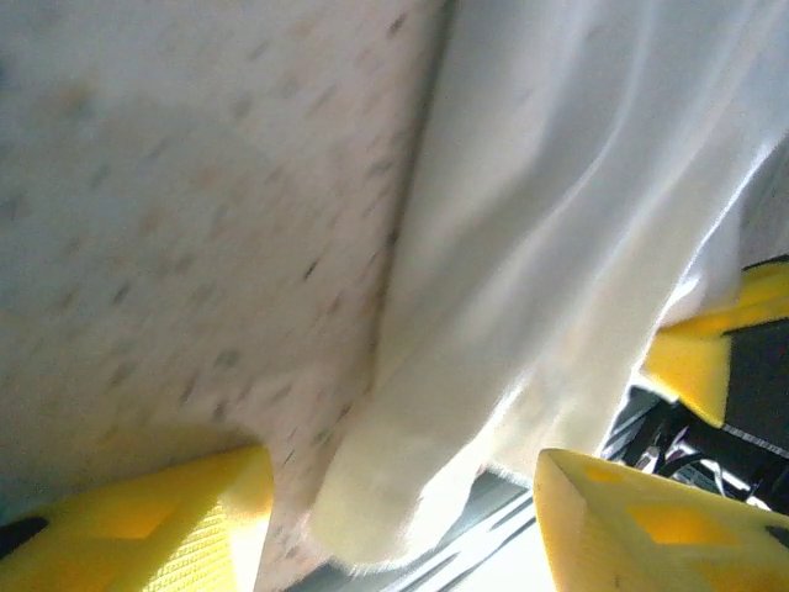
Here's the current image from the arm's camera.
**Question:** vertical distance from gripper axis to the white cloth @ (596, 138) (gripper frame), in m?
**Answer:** Up: 0.057 m

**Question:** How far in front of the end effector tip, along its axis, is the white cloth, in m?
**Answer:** Roughly 0.033 m

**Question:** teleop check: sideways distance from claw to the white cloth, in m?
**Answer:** Right: 0.038 m

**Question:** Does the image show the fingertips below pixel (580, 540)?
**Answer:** No

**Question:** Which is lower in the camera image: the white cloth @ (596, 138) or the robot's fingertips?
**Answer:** The robot's fingertips

